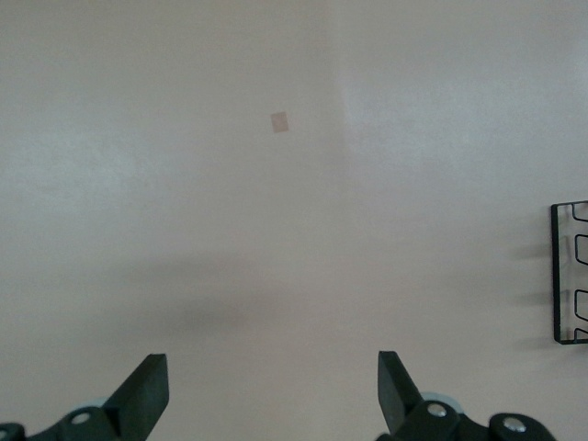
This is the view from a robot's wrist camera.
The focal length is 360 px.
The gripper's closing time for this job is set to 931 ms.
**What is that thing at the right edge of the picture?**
It's a black wire rack or frame with curved wire pieces inside, partly cut off by the edge.

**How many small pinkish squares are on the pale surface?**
There is one small pinkish square.

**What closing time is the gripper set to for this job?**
The gripper's closing time is set to 931 ms.

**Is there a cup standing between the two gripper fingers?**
No, there isn't.

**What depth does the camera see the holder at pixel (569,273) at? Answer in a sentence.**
The z-distance from the camera to the holder at pixel (569,273) is 56cm.

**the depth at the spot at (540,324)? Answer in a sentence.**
The camera sees the spot at (540,324) at a depth of 57cm.

